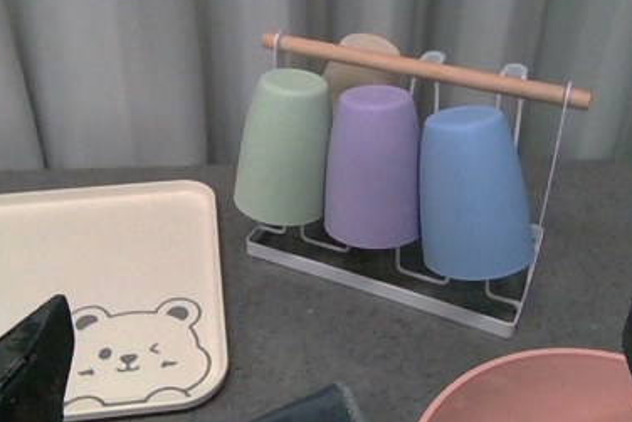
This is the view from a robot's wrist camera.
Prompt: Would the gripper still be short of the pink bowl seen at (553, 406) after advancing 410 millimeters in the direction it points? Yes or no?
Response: No

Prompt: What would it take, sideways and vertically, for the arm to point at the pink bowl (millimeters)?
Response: 142 millimeters to the right; 231 millimeters down

